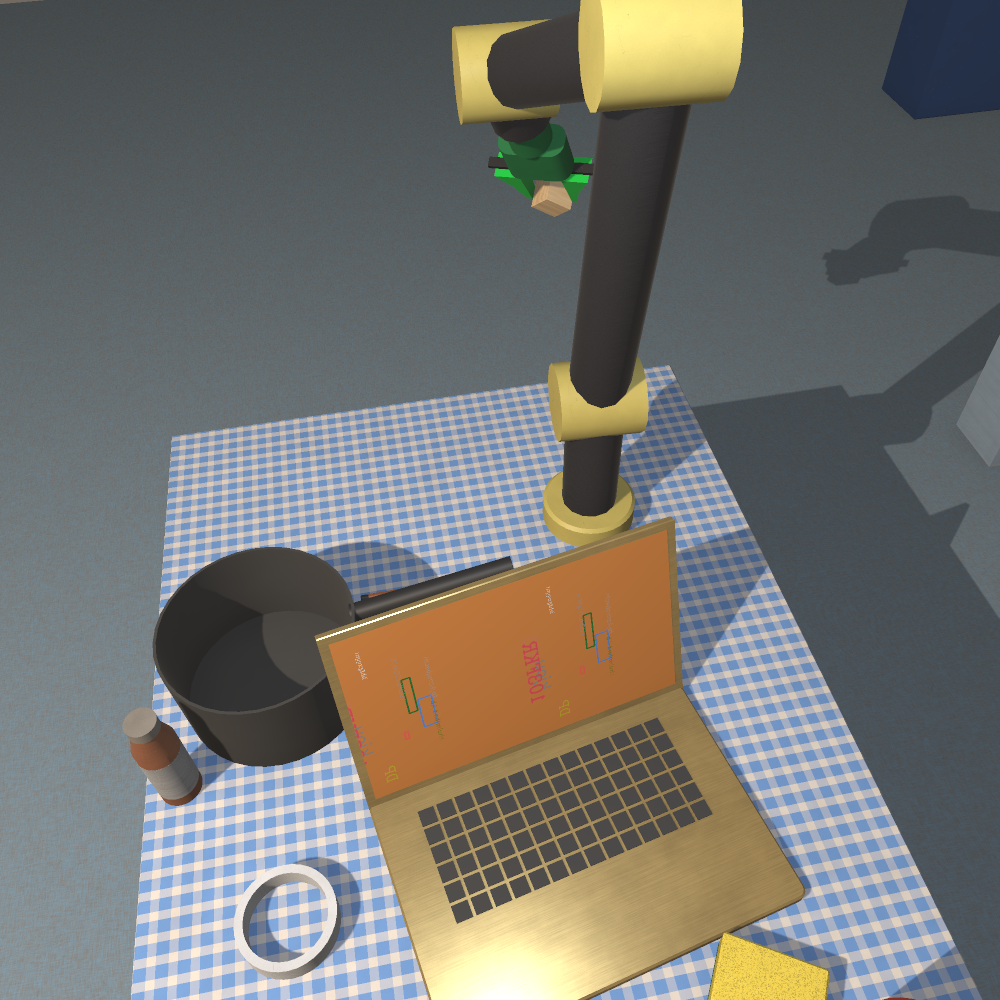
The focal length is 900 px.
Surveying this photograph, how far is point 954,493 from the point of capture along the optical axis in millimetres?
2034

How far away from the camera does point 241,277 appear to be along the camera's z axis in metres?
2.655

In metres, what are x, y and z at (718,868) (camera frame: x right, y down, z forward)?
(0.203, 0.342, 0.838)

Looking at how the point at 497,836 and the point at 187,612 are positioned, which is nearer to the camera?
the point at 497,836

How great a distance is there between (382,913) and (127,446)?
1.658 meters

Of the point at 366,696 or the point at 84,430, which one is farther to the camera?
the point at 84,430

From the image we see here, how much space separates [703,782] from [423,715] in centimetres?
28.7

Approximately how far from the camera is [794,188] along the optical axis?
9.586ft

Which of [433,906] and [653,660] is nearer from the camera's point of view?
[433,906]

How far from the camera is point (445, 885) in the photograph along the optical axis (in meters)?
0.833

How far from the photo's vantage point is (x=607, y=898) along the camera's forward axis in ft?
2.697

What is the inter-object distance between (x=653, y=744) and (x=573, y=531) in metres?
0.277

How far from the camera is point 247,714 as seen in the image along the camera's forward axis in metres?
0.841

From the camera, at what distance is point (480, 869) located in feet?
2.761

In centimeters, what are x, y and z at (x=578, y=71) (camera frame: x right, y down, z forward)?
(5.9, -32.4, 68.4)

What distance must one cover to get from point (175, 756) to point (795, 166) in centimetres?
286.2

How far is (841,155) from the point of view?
10.031ft
